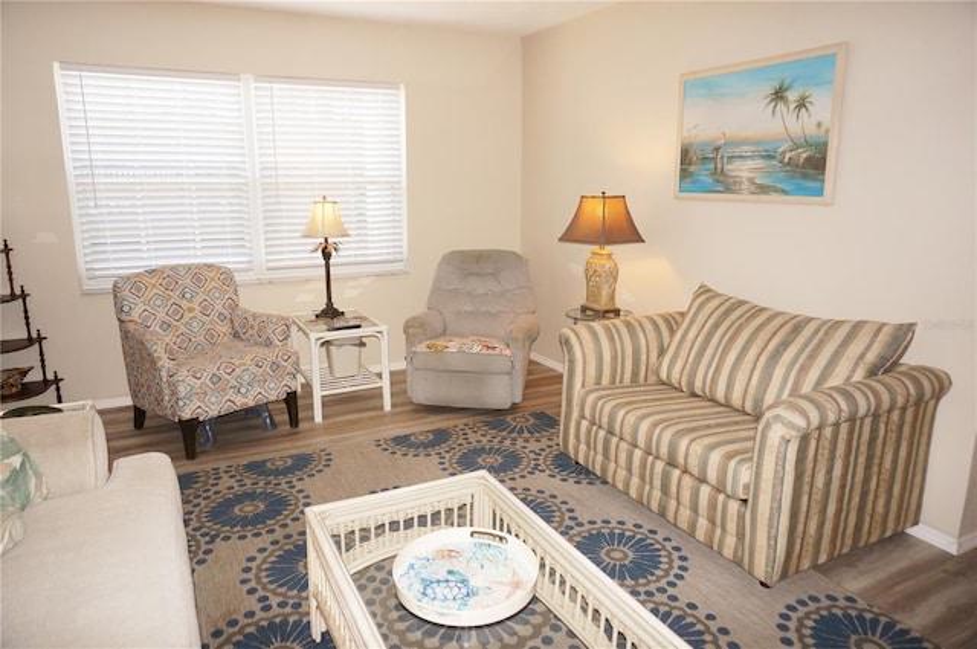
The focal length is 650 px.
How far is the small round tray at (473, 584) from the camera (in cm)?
173.9
